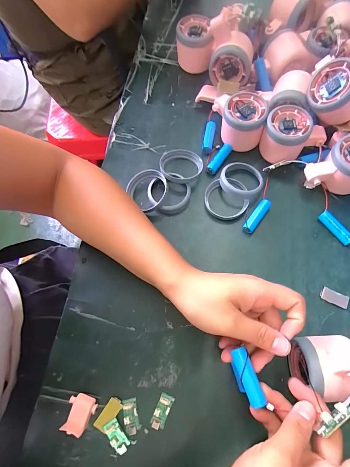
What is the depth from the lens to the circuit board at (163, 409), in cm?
26.2
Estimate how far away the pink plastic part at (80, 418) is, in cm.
25.7
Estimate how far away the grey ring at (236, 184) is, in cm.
33.7
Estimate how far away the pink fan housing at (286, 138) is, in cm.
33.7
